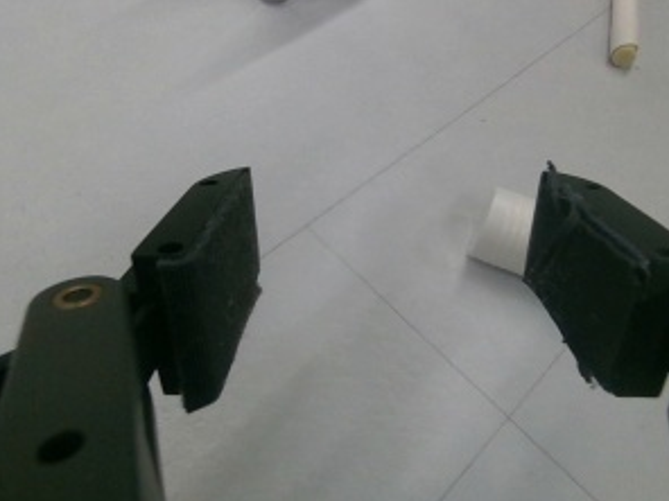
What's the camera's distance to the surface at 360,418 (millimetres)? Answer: ~141 mm
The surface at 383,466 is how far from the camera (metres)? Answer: ~0.135 m
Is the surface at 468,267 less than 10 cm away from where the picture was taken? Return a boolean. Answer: false
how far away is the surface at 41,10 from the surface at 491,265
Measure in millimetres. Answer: ~232 mm
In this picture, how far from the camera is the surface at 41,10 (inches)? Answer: ~9.1 in
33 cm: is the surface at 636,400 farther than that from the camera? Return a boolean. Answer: false
